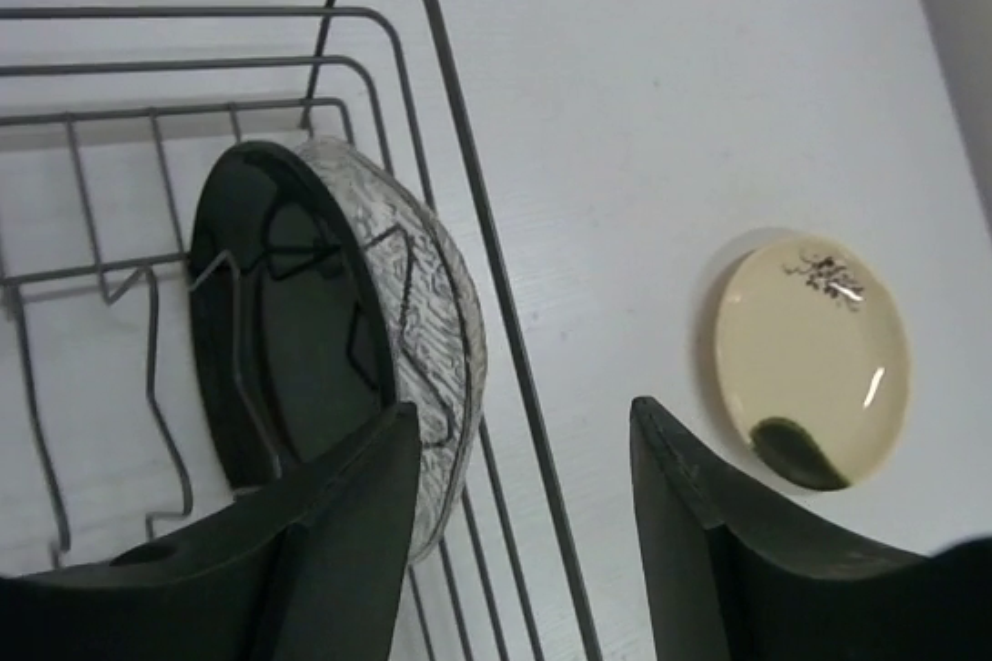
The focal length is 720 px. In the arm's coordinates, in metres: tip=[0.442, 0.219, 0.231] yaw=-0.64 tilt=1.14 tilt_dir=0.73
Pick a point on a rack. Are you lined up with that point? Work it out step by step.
Rack: pixel (148, 272)
Going straight down, the gripper lands at: (443, 436)
Gap right in the image ≈ -0.096 m
Gap up in the image ≈ 0.075 m
Image right, in the arm's axes = (cos(yaw), sin(yaw)) = (cos(-0.64), sin(-0.64)) = (0.802, -0.597)
Image up, in the arm's axes = (-sin(yaw), cos(yaw)) = (0.597, 0.802)
Move = gap right × image right + gap up × image up = -0.096 × (0.802, -0.597) + 0.075 × (0.597, 0.802) = (-0.032, 0.117) m
Target = tip + move = (0.442, 0.219) + (-0.032, 0.117) = (0.410, 0.336) m
Distance to move = √((-0.032)² + 0.117²) = 0.121 m
Lined up (within 0.02 m)? 0.121 ≥ 0.02, so no
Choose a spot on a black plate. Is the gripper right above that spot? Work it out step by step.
Black plate: pixel (313, 372)
Going straight down, the gripper lands at: (443, 436)
Gap right in the image ≈ -0.034 m
Gap up in the image ≈ 0.022 m
Image right, in the arm's axes = (cos(yaw), sin(yaw)) = (cos(-0.64), sin(-0.64)) = (0.802, -0.597)
Image up, in the arm's axes = (-sin(yaw), cos(yaw)) = (0.597, 0.802)
Move = gap right × image right + gap up × image up = -0.034 × (0.802, -0.597) + 0.022 × (0.597, 0.802) = (-0.014, 0.038) m
Target = tip + move = (0.442, 0.219) + (-0.014, 0.038) = (0.428, 0.257) m
Distance to move = √((-0.014)² + 0.038²) = 0.040 m
Lined up (within 0.02 m)? 0.040 ≥ 0.02, so no
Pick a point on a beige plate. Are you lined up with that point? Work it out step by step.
Beige plate: pixel (810, 335)
Going straight down, the gripper lands at: (443, 436)
Gap right in the image ≈ 0.262 m
Gap up in the image ≈ 0.074 m
Image right, in the arm's axes = (cos(yaw), sin(yaw)) = (cos(-0.64), sin(-0.64)) = (0.802, -0.597)
Image up, in the arm's axes = (-sin(yaw), cos(yaw)) = (0.597, 0.802)
Move = gap right × image right + gap up × image up = 0.262 × (0.802, -0.597) + 0.074 × (0.597, 0.802) = (0.254, -0.097) m
Target = tip + move = (0.442, 0.219) + (0.254, -0.097) = (0.696, 0.122) m
Distance to move = √(0.254² + (-0.097)²) = 0.272 m
Lined up (within 0.02 m)? 0.272 ≥ 0.02, so no
